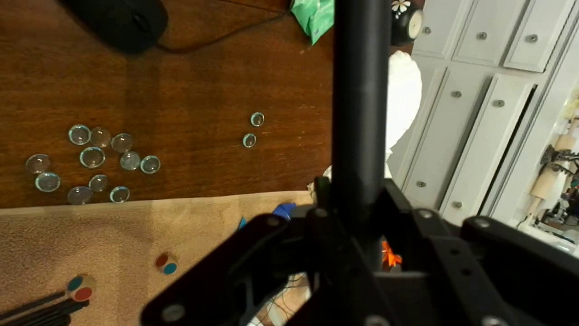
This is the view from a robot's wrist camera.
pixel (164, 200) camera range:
39.0cm
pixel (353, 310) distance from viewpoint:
7.2cm
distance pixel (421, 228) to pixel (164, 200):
33.6cm
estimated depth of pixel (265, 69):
41.9cm
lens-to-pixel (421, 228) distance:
11.7cm
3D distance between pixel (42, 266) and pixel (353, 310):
36.5cm
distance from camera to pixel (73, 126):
30.0cm
